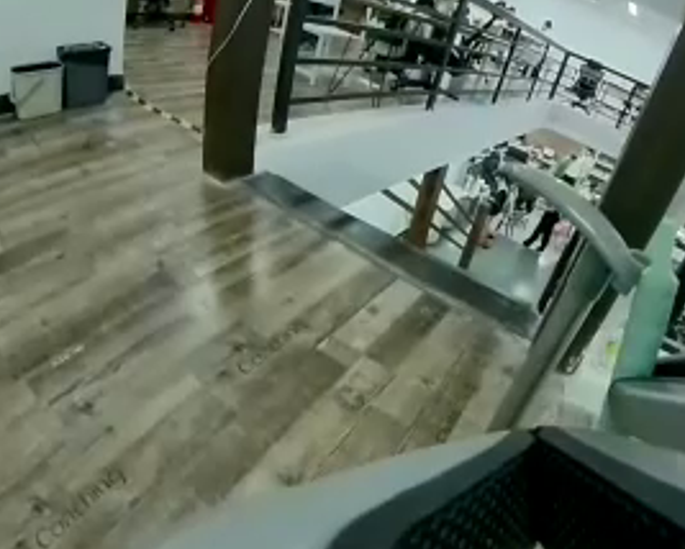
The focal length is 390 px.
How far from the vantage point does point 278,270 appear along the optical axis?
1235mm

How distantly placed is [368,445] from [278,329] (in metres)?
0.38

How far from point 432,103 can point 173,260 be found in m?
2.25

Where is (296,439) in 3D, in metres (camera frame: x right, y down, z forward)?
(-0.108, 0.332, 0.820)

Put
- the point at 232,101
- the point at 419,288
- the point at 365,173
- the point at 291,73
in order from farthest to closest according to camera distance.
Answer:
the point at 365,173 → the point at 291,73 → the point at 232,101 → the point at 419,288

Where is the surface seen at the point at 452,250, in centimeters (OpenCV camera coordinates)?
(154.1, -34.6, 547.5)

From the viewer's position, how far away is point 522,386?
0.24 metres

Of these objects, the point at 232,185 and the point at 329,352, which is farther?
the point at 232,185

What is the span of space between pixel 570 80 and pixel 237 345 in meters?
6.90

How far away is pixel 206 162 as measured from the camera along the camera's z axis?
161.5 cm

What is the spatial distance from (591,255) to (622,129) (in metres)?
6.85

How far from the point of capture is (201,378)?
3.008 ft

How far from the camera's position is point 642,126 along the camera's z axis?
585 mm

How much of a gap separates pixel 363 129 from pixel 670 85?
5.585 ft

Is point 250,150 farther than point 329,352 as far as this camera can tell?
Yes

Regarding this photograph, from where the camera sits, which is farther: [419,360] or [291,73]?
[291,73]

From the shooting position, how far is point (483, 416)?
87.0 centimetres

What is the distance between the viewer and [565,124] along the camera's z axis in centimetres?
553.8

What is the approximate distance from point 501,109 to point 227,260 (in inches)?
140.49

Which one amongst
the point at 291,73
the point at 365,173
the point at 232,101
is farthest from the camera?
the point at 365,173

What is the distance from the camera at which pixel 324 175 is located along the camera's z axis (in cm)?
197.3

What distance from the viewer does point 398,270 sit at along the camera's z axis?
1307 millimetres

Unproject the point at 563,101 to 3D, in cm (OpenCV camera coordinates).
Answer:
(356.9, -307.0, 553.7)
